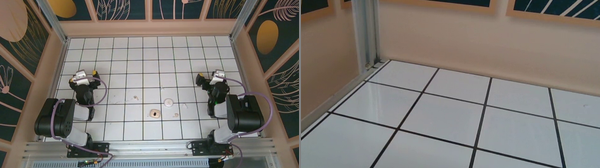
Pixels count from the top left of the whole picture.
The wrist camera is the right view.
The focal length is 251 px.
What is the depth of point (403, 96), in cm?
39.0
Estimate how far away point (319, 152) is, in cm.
28.0
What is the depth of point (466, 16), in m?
0.463
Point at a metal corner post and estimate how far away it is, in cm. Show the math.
Position in the image: (365, 9)
Opposite edges: (352, 13), (377, 10)
Size in the image = √((377 - 352)² + (13 - 10)²) = 25 px
Real size ≈ 5.1 cm
Depth = focal length × real size / size in the image = 251 × 5.1 / 25 = 51.2 cm
